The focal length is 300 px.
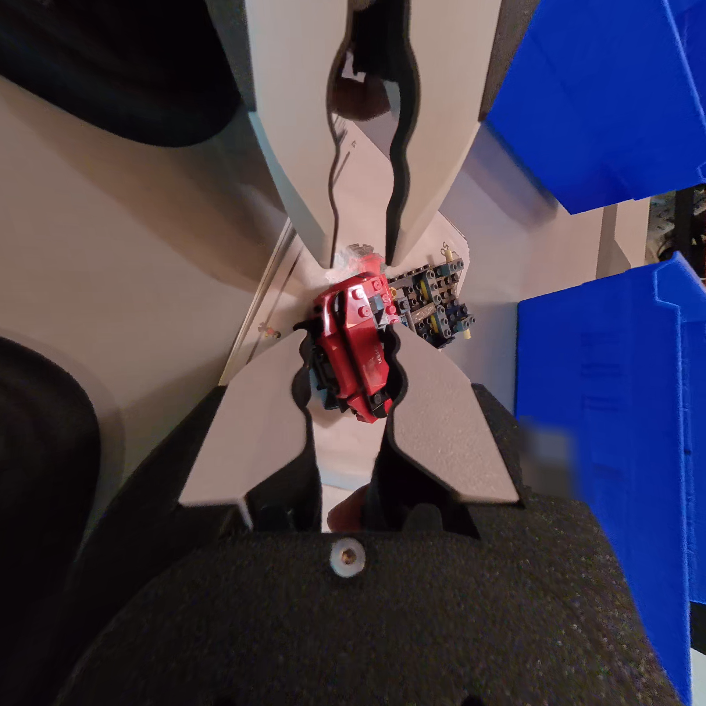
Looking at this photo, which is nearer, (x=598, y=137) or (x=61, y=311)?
(x=61, y=311)

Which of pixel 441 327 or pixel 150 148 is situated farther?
pixel 441 327

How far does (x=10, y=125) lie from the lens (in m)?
0.096

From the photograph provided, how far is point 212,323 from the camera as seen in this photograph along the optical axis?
129 millimetres

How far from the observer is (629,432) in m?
0.193

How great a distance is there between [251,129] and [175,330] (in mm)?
100

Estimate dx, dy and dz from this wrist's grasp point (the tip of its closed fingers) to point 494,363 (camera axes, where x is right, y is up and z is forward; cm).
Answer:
(12.1, -1.9, 10.7)

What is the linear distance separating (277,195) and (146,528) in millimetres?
143

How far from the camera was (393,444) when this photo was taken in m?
0.073

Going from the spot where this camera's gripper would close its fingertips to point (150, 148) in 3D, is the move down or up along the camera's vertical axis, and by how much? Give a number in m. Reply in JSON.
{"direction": "up", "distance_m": 0.071}

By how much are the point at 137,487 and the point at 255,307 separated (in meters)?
0.090

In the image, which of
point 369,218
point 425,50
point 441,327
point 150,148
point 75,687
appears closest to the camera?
point 75,687

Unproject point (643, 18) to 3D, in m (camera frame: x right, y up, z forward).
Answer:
(0.154, 0.177, 0.157)

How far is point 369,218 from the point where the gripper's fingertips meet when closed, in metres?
0.078

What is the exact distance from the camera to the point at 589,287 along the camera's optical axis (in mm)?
223

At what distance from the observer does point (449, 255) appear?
20.8cm

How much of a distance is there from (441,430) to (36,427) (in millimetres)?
117

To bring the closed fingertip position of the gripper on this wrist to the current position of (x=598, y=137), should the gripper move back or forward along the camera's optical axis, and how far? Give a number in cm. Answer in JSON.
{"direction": "forward", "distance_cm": 8.2}

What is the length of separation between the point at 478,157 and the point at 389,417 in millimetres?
256

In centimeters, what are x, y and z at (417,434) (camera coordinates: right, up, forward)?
(1.7, -2.1, 7.6)

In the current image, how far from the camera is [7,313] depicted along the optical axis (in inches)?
3.75

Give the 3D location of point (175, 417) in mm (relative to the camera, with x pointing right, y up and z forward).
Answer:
(-73, -26, 121)

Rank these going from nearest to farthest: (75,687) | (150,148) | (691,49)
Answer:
(75,687) < (150,148) < (691,49)

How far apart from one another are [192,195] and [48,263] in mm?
57

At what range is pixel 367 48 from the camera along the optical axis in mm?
108

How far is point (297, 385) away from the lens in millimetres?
95
